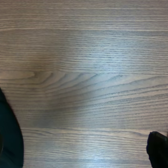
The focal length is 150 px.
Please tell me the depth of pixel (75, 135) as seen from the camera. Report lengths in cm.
Somewhere near 33.4cm.
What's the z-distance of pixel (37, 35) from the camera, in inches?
Its depth is about 12.2in.
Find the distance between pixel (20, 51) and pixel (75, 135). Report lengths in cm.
Around 21.6cm.
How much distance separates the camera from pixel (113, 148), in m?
The depth is 0.342m.
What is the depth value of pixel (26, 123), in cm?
The camera is 32.6cm from pixel (26, 123).
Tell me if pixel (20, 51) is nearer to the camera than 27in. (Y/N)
Y
